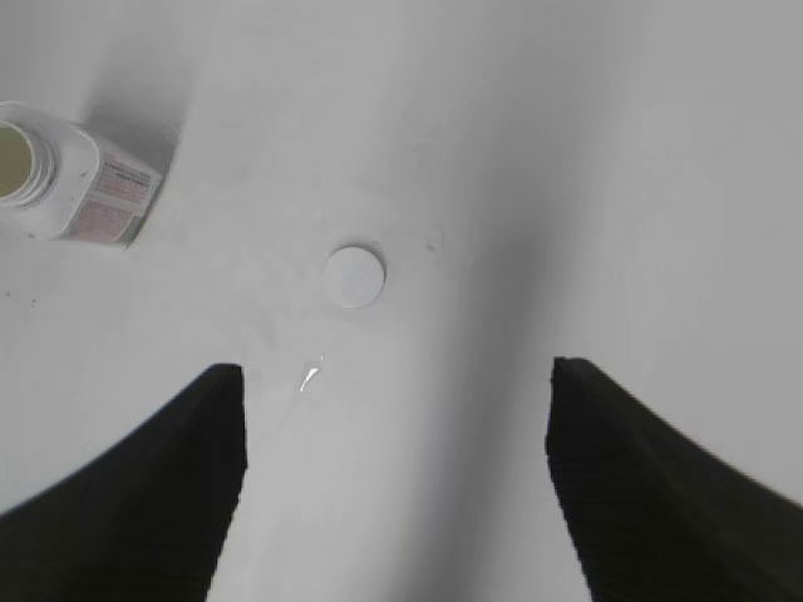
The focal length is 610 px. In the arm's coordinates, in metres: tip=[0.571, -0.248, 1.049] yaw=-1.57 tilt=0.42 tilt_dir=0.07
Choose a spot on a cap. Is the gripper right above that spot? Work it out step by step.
Cap: pixel (356, 276)
Where the gripper would land: (403, 316)
Gap right in the image ≈ -0.029 m
Gap up in the image ≈ 0.026 m
Image right, in the arm's axes = (cos(yaw), sin(yaw)) = (cos(-1.57), sin(-1.57)) = (0.001, -1.000)
Image up, in the arm's axes = (-sin(yaw), cos(yaw)) = (1.000, 0.001)
Move = gap right × image right + gap up × image up = -0.029 × (0.001, -1.000) + 0.026 × (1.000, 0.001) = (0.026, 0.029) m
Target = tip + move = (0.571, -0.248) + (0.026, 0.029) = (0.597, -0.219) m
Distance to move = √(0.026² + 0.029²) = 0.039 m
Lined up (within 0.02 m)? 0.039 ≥ 0.02, so no
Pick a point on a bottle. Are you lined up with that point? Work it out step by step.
Bottle: pixel (75, 181)
Where the gripper would land: (403, 316)
Gap right in the image ≈ -0.155 m
Gap up in the image ≈ 0.071 m
Image right, in the arm's axes = (cos(yaw), sin(yaw)) = (cos(-1.57), sin(-1.57)) = (0.001, -1.000)
Image up, in the arm's axes = (-sin(yaw), cos(yaw)) = (1.000, 0.001)
Move = gap right × image right + gap up × image up = -0.155 × (0.001, -1.000) + 0.071 × (1.000, 0.001) = (0.071, 0.155) m
Target = tip + move = (0.571, -0.248) + (0.071, 0.155) = (0.642, -0.093) m
Distance to move = √(0.071² + 0.155²) = 0.170 m
Lined up (within 0.02 m)? 0.170 ≥ 0.02, so no
